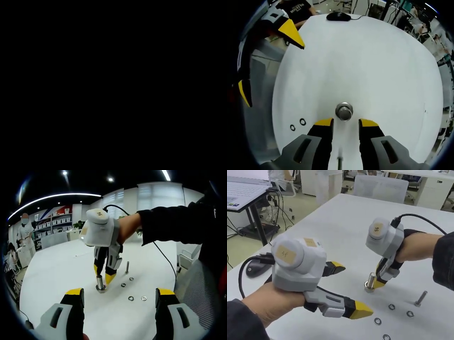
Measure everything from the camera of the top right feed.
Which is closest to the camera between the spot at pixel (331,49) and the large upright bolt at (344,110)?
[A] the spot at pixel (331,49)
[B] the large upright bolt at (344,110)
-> [B] the large upright bolt at (344,110)
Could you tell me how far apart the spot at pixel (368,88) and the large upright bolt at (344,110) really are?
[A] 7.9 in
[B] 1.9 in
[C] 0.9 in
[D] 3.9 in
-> [D] 3.9 in
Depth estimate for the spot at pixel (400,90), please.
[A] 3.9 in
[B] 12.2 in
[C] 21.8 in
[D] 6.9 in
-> [D] 6.9 in
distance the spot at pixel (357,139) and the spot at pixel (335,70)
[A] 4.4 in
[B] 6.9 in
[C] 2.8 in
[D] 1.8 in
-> [B] 6.9 in
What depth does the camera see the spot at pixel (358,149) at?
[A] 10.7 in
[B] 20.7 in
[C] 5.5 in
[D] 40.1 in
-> [C] 5.5 in
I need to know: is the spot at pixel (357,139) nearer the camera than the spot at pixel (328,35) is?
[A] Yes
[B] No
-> [A] Yes
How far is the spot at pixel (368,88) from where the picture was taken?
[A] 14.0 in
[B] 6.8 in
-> [B] 6.8 in
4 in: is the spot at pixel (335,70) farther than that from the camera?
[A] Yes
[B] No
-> [A] Yes
